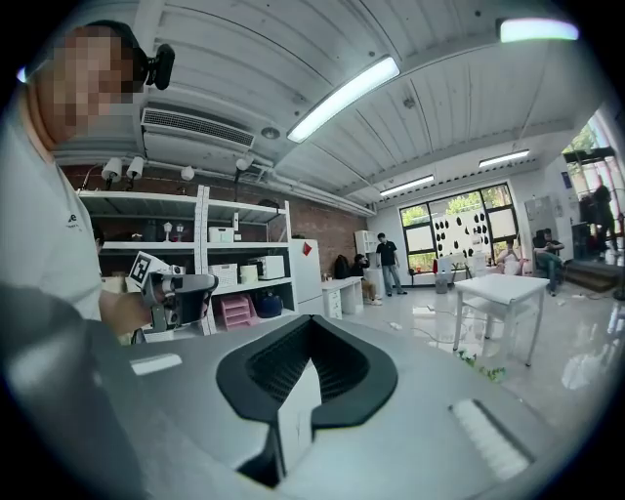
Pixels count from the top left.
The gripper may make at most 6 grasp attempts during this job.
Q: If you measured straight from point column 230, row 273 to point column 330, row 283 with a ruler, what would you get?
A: 195 centimetres
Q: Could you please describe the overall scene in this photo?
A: This is a wide fisheye view of a bright indoor room with a pale metal ceiling, long strip lights and a glossy floor. A person in a light top stands close by on the left, in front of shelves holding various items. Farther back there are a small table, large windows and several other people standing or sitting.
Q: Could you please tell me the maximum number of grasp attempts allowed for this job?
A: The gripper is allowed at most 6 grasp attempts.
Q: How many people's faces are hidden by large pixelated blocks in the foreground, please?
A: There is one person in the foreground with a pixelated face.
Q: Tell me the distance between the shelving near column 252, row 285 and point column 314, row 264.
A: 98 centimetres
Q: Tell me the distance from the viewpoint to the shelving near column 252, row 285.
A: 143 centimetres
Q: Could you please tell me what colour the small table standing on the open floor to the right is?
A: White
